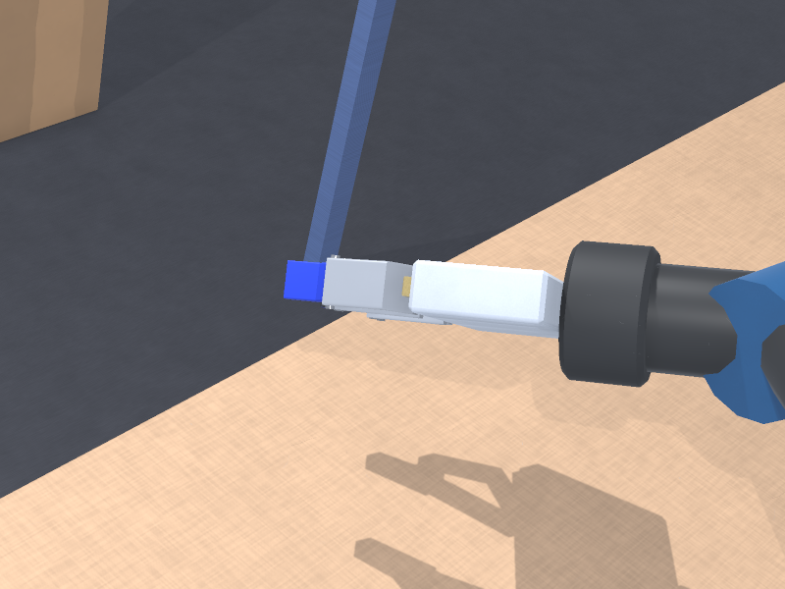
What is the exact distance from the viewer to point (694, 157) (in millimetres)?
1160

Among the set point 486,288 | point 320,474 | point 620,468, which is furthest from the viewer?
point 620,468

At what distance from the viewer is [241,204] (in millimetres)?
2535

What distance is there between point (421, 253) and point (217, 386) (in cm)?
170.2

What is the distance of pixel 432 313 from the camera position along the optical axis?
2.227 ft

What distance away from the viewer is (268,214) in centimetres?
252.8

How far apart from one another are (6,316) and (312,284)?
1545 mm

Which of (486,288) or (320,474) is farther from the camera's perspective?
(320,474)

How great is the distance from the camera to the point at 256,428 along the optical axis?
0.819 m

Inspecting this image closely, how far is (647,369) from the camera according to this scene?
0.719m

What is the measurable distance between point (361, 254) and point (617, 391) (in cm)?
159.8

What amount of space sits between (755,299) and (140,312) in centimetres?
167.4

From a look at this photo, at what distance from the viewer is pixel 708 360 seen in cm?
69.9

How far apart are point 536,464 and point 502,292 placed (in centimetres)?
20.1

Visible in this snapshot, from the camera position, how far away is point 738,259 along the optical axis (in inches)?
41.59

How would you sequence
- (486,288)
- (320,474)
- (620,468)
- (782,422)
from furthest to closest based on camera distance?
(782,422), (620,468), (320,474), (486,288)

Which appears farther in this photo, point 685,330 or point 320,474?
point 320,474

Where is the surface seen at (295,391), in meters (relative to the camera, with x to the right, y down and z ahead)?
(-0.055, 0.055, 0.850)

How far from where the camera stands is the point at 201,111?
8.998 ft

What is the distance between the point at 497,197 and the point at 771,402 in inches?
80.69

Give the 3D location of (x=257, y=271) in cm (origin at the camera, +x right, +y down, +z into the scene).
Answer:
(-21.7, -3.7, 239.8)

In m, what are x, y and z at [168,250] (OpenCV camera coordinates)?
(-0.360, -0.070, 2.392)
